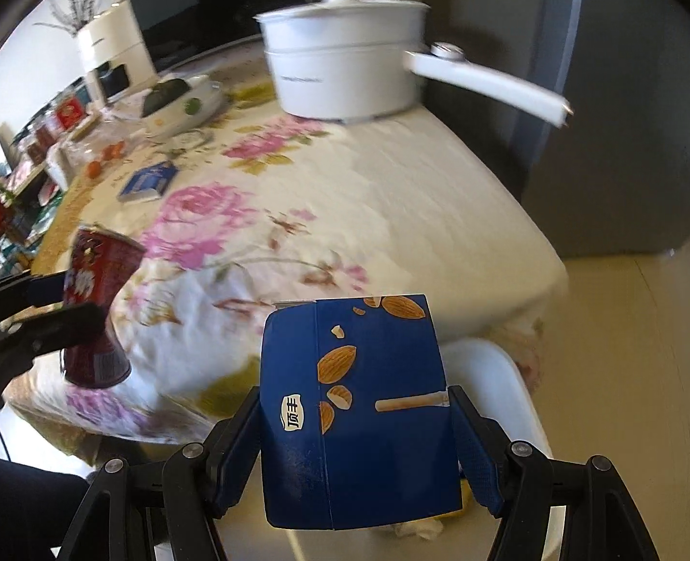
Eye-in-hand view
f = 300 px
Is the white trash bin at column 501, row 390 less than 14 centimetres out from the lens?
1: No
2: Yes
Answer:
1
The can at column 108, row 266 nearer to the lens than point column 203, row 312?
1: Yes
2: No
Answer:
1
How far is the blue carton at column 361, row 409 from where the picture was taken?
1: 20.8 centimetres
2: 9.5 centimetres
3: 4.4 centimetres
Answer:
2
Range to point column 346, row 281?
1: 10.6 centimetres
2: 22.3 centimetres
3: 46.8 centimetres
4: 5.1 centimetres
Answer:
2
